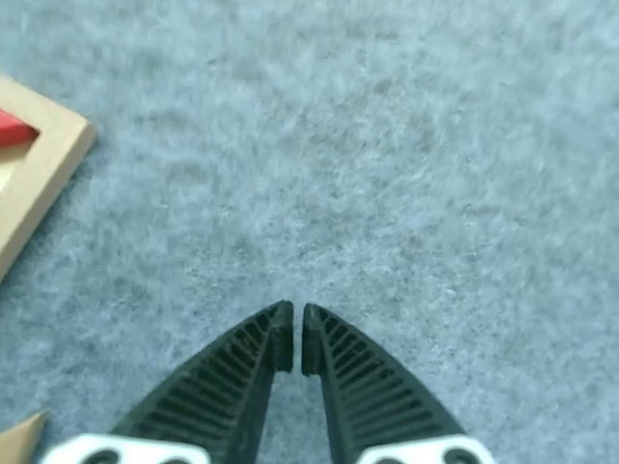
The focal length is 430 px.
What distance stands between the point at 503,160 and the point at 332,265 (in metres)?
0.073

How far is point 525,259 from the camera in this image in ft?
0.496

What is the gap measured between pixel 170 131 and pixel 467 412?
13.0cm

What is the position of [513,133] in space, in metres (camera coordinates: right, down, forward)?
(0.069, -0.036, 0.158)

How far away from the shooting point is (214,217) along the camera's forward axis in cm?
13.7

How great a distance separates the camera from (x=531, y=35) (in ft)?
0.548

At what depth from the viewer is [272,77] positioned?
148 millimetres

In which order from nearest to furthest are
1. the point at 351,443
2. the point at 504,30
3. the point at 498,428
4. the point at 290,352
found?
the point at 351,443 < the point at 290,352 < the point at 498,428 < the point at 504,30

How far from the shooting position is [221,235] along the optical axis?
136 mm

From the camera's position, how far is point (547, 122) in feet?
0.529

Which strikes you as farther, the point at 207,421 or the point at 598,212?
the point at 598,212

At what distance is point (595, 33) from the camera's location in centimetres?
17.2

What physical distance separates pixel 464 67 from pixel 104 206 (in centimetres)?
13.2

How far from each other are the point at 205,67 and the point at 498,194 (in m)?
0.109

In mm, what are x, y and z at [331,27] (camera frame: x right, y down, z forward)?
(4, -72, 155)

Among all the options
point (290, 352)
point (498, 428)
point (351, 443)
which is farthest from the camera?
point (498, 428)

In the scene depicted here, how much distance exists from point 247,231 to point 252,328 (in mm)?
36

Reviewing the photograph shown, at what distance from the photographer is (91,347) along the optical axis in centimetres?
12.5

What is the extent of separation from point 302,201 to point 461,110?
6.7 centimetres

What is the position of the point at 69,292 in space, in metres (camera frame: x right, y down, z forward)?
(-0.073, 0.017, 0.126)

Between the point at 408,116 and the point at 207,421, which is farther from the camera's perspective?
the point at 408,116

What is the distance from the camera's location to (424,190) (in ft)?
0.490

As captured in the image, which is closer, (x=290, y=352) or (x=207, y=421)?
(x=207, y=421)
